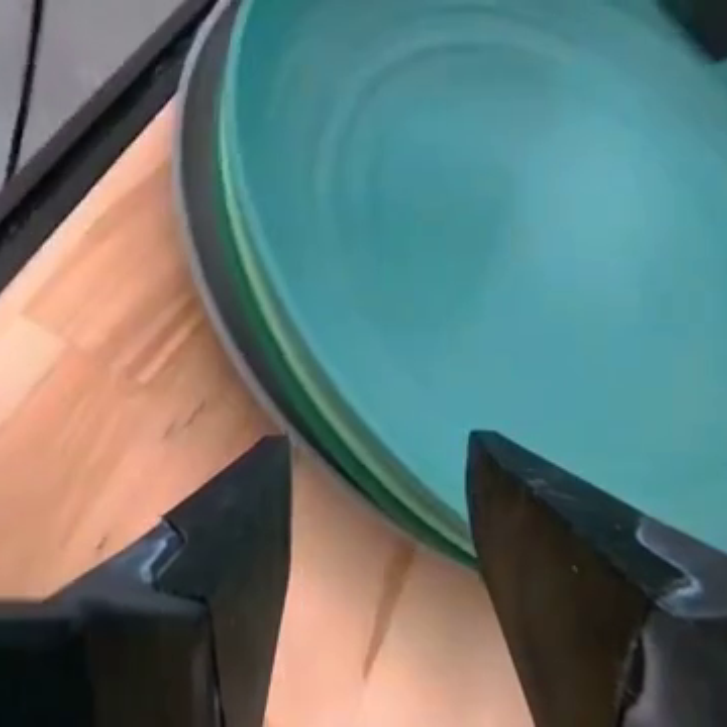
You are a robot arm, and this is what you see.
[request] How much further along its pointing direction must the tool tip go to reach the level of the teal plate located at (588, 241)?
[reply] Still 13.9 centimetres.
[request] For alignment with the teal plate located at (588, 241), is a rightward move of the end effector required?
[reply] Yes.
